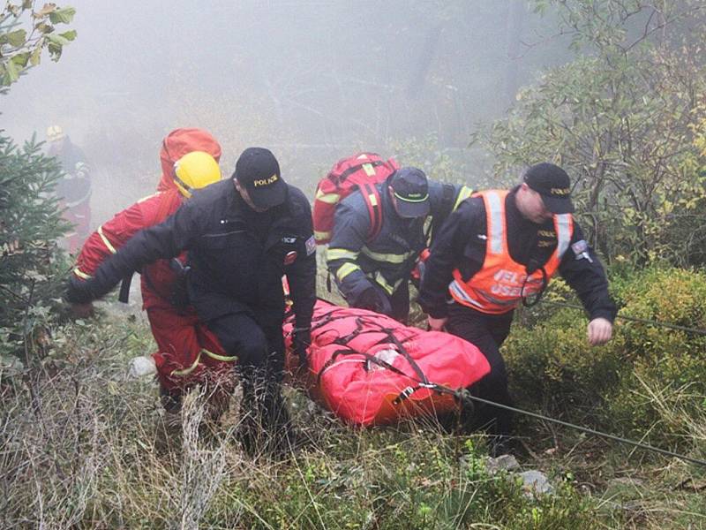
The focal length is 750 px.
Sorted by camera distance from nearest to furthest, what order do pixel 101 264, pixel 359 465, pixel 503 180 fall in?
pixel 359 465 → pixel 101 264 → pixel 503 180

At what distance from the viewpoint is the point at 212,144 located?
4.97m

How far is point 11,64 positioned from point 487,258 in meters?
2.69

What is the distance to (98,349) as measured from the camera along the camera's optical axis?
12.8 ft

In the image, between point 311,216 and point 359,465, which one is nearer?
point 359,465

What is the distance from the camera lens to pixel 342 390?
13.4 feet

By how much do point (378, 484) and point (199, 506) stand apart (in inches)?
31.2

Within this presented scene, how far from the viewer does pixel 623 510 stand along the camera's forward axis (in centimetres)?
329

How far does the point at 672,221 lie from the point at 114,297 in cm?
457

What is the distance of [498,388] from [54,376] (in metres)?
2.40

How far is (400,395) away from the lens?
3.92 metres

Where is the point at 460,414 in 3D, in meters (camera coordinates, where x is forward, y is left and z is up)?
(4.07, -0.58, -0.82)

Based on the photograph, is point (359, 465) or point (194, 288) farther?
point (194, 288)

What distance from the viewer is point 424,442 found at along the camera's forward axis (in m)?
3.64

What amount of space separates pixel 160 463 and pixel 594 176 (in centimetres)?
503

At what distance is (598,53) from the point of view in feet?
25.0

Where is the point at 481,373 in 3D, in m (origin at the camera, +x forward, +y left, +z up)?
(4.24, -0.73, -0.61)

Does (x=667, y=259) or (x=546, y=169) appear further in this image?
(x=667, y=259)

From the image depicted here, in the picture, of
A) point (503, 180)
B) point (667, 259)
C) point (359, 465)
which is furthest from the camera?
point (503, 180)

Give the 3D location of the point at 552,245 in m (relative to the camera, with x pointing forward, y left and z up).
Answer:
(4.38, -1.17, 0.12)

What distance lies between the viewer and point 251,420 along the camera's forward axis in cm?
385

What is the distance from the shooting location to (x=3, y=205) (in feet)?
14.7

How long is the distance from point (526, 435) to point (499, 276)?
3.57ft
